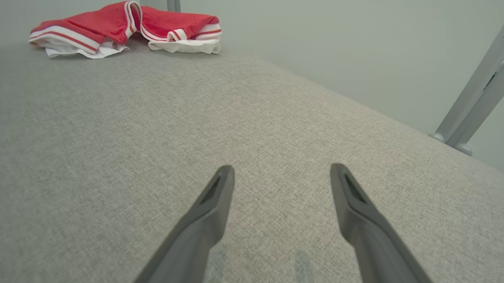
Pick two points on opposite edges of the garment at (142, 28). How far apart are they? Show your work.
Physical size ~ 22.8 cm
Edge pixels: (31, 33), (219, 25)
Size in pixels = sqrt((219 - 31)**2 + (33 - 25)**2) = 188 px
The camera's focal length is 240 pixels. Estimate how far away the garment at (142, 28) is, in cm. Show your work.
Distance from the camera = focal length * physical size / size in pixels = 240 * 22.8 / 188 = 29.1 cm
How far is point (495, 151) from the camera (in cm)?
48.2
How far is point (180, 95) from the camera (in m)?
0.245
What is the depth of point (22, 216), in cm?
13.0
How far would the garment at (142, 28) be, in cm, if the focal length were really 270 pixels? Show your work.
Distance from the camera = focal length * physical size / size in pixels = 270 * 22.8 / 188 = 32.7 cm
